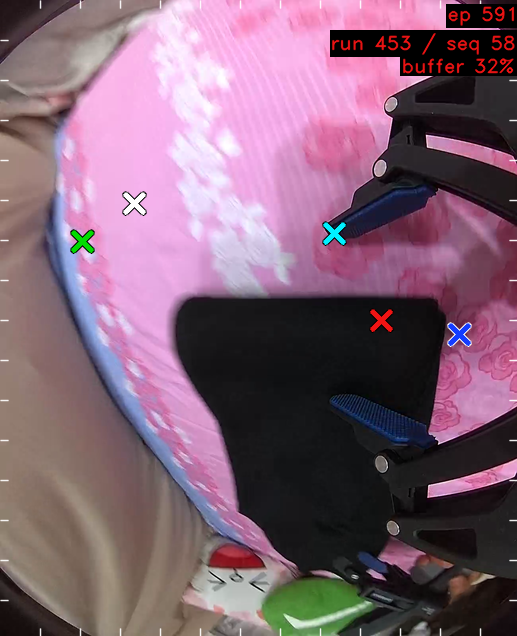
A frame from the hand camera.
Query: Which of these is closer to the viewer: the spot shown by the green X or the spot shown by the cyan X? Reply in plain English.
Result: Looking at the spot shown by the green X and the spot shown by the cyan X, the camera sits closer to the spot shown by the cyan X.
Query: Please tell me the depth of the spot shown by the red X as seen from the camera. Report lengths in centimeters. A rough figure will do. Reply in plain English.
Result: The depth of the spot shown by the red X is 12 cm.
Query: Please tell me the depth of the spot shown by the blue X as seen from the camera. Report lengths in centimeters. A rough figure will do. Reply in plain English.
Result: In camera coordinates, the spot shown by the blue X has a depth of 10 cm.
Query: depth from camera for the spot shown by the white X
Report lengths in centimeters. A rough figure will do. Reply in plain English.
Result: The spot shown by the white X has a depth from the camera of 20 cm.
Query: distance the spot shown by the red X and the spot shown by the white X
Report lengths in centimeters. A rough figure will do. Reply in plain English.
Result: The Euclidean distance from the spot shown by the red X to the spot shown by the white X measures 23 cm.
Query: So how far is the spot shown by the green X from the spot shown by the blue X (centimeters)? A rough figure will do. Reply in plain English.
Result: The estimated distance from the spot shown by the blue X to the spot shown by the green X is 44 cm.
